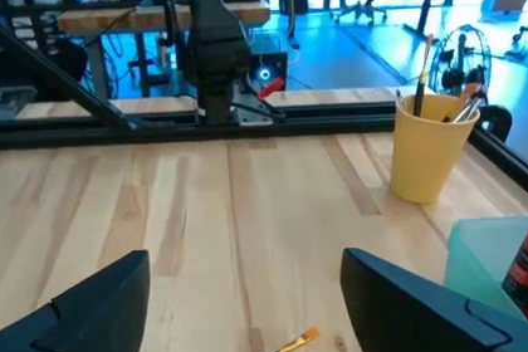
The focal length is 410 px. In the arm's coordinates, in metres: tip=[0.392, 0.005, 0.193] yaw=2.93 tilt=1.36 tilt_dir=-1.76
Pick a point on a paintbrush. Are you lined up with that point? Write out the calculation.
Paintbrush: pixel (312, 333)
Going straight down, the gripper lands: below the picture
Offset right in the picture: about 0.051 m
Offset up in the picture: about 0.138 m
Picture right, in the arm's axes = (cos(yaw), sin(yaw)) = (cos(2.93), sin(2.93)) = (-0.978, 0.210)
Picture up, in the arm's axes = (-sin(yaw), cos(yaw)) = (-0.210, -0.978)
Move = offset right * picture right + offset up * picture up = 0.051 * (-0.978, 0.210) + 0.138 * (-0.210, -0.978) = (-0.079, -0.124) m
New position = tip + move = (0.392, 0.005) + (-0.079, -0.124) = (0.313, -0.119) m
Length of the move = sqrt((-0.079)^2 + (-0.124)^2) = 0.147 m
Lined up (within 0.02 m)? 0.147 >= 0.02, so no
